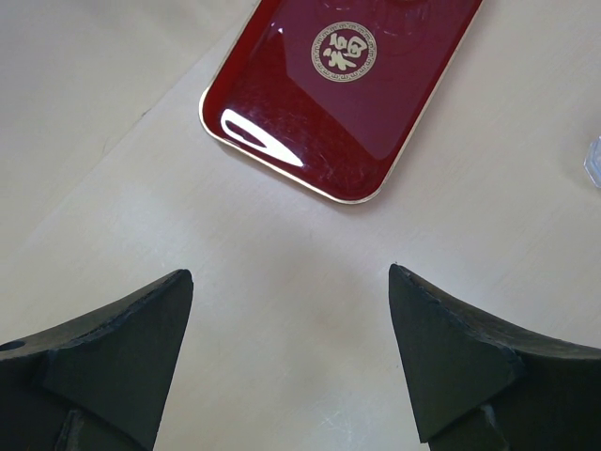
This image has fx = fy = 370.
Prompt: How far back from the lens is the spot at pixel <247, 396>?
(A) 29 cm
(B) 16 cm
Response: (A) 29 cm

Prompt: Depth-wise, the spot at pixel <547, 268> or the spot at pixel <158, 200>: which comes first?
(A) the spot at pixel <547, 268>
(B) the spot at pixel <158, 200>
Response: (A) the spot at pixel <547, 268>

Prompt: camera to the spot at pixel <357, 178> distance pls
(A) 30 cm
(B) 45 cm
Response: (A) 30 cm

